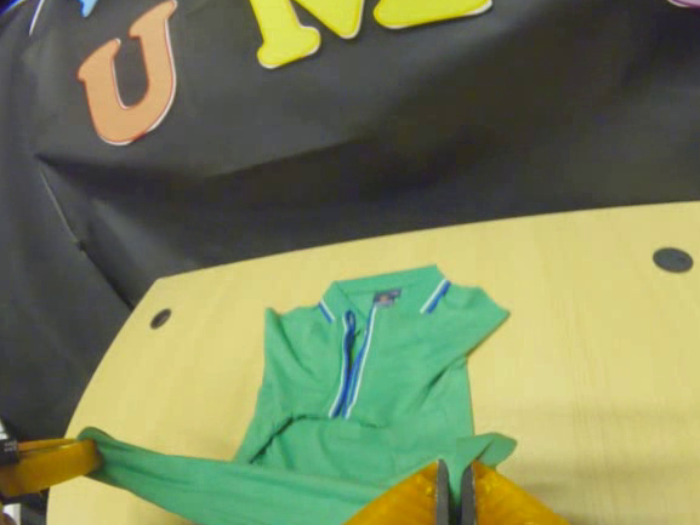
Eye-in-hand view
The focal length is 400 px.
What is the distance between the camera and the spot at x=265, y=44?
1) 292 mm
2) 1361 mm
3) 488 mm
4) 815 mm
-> 3
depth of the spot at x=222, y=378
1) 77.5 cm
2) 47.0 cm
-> 2
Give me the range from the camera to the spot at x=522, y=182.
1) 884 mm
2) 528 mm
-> 2
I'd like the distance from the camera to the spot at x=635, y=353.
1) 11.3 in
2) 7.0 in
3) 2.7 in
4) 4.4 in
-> 1
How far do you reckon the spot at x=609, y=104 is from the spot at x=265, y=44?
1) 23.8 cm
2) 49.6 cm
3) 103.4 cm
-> 2
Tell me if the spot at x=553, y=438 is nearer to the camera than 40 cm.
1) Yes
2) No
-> 1
